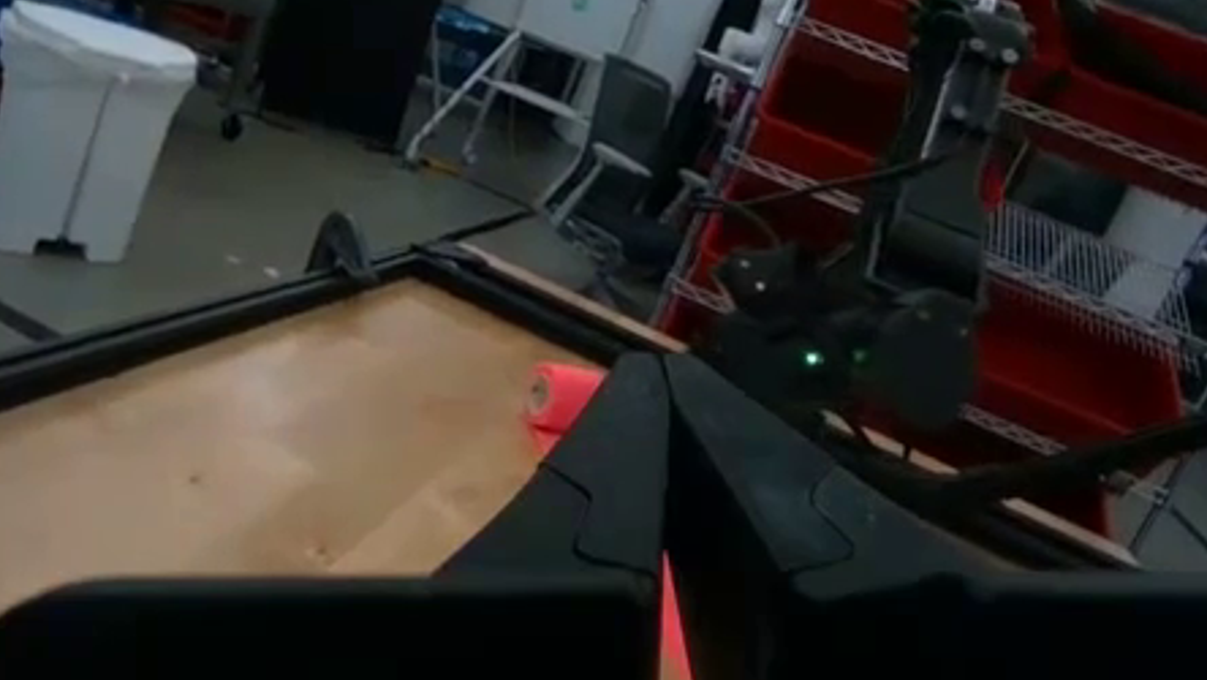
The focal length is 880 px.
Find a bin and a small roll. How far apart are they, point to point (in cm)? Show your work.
Bin: at (96, 74), depth ≈ 215.4 cm
Small roll: at (566, 384), depth ≈ 60.2 cm
Offset in the image plane ≈ 128.0 cm
Depth offset = 215.4 − 60.2 = 155.2 cm
Distance = √(offset in the image plane² + depth offset²) = √(128.0² + 155.2²) = 201.2 cm
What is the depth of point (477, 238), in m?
4.07
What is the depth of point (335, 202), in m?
3.76
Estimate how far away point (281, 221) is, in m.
3.28
